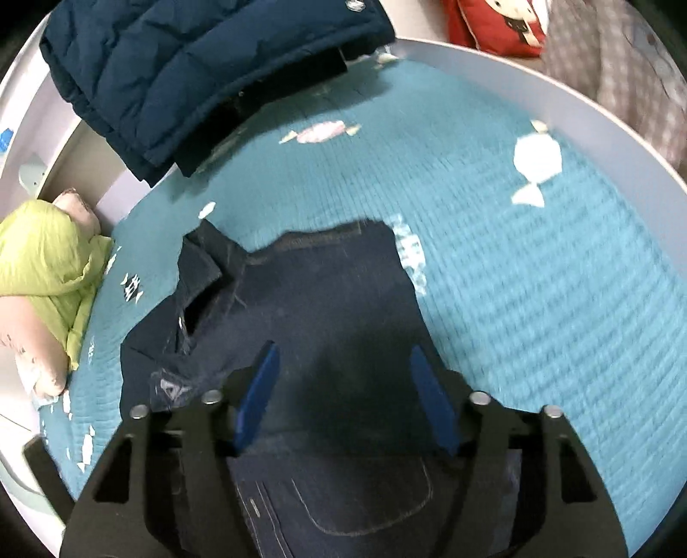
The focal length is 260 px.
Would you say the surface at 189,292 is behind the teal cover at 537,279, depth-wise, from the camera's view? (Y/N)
Y
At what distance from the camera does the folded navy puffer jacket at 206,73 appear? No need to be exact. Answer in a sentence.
The folded navy puffer jacket at 206,73 is at a depth of 33 centimeters.
